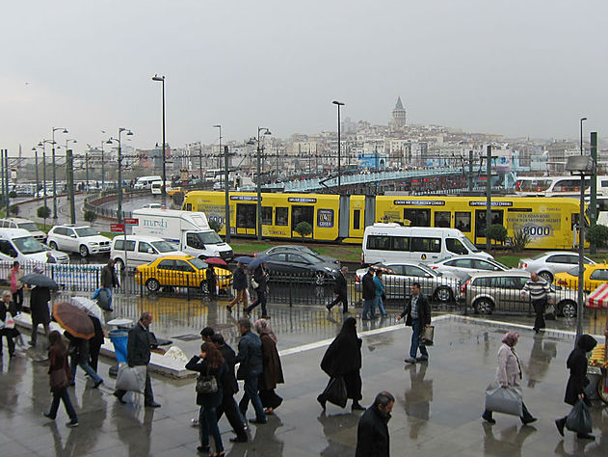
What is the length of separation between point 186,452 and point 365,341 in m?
7.21

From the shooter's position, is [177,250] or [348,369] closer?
[348,369]

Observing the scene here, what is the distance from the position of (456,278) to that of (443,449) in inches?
503

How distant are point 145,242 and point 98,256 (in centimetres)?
731

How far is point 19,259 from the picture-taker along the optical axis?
82.1 ft

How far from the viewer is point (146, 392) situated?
33.9 ft

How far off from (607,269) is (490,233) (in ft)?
39.0

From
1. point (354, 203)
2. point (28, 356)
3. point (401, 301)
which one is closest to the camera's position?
point (28, 356)

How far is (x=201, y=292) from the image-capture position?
857 inches

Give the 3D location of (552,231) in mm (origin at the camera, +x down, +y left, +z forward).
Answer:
(164, -11654, 32889)

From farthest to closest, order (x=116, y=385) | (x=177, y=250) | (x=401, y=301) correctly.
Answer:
(x=177, y=250)
(x=401, y=301)
(x=116, y=385)

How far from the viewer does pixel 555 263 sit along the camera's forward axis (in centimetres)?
2406

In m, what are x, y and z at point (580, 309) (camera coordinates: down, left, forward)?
(1.44, -4.87, 12.37)

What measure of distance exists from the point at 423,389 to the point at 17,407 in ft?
21.0

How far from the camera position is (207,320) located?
1802 centimetres

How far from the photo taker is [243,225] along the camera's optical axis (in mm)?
37970

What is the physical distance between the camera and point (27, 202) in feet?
242

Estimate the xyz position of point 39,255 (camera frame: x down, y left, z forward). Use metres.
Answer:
(1.02, 9.82, 25.30)

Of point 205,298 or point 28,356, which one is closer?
point 28,356

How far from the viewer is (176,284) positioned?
21.9m

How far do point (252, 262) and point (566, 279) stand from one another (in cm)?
936

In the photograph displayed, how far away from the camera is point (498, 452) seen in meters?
8.71
